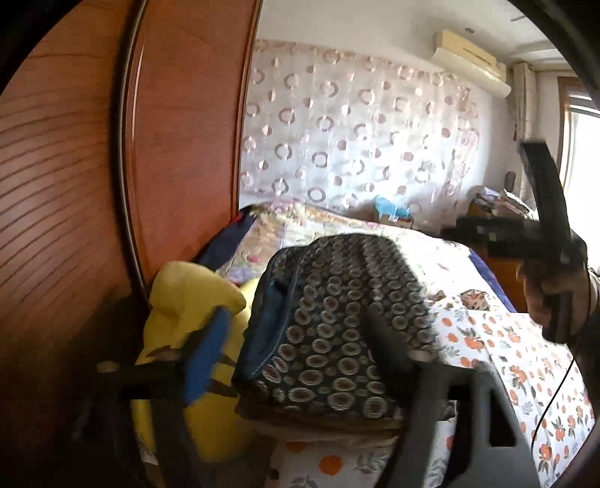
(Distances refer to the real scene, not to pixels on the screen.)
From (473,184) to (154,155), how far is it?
2.437 metres

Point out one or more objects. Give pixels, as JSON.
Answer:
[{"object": "dark ring-patterned garment", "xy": [338, 319]}]

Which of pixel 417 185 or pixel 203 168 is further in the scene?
pixel 417 185

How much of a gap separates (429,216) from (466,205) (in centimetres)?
45.0

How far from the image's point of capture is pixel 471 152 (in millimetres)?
1542

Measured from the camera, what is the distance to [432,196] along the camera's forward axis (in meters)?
1.808

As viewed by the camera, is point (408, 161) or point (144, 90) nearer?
point (144, 90)

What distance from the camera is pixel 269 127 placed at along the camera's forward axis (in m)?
1.761

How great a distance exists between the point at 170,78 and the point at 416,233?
144.2 centimetres

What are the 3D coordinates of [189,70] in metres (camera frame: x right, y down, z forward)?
(-0.304, -0.530, 0.468)

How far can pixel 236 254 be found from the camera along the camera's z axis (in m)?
0.758

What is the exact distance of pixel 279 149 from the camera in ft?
6.044

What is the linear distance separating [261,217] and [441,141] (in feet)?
5.648

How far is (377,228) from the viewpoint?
1273 millimetres

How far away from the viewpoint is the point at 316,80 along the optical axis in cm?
151.8

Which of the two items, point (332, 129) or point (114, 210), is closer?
point (114, 210)

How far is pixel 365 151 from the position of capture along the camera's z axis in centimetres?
174.9

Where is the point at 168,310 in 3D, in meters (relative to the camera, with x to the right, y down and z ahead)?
(-0.192, 0.088, 0.309)
